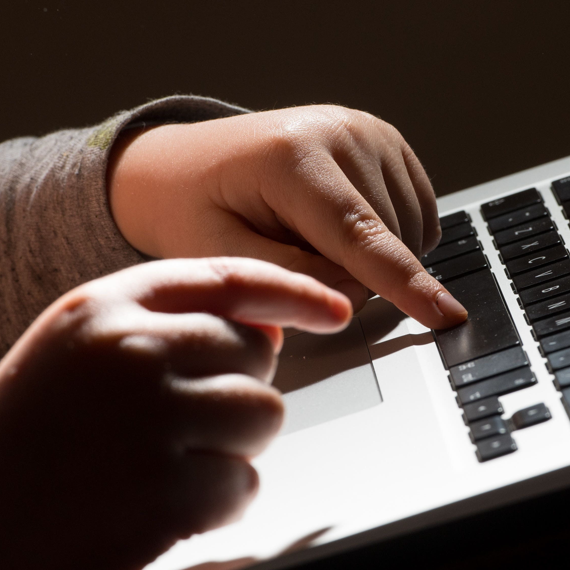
**Question:** what is distance of the black key seen at (479,321) to the camera
**Answer:** Maybe 10.2 inches.

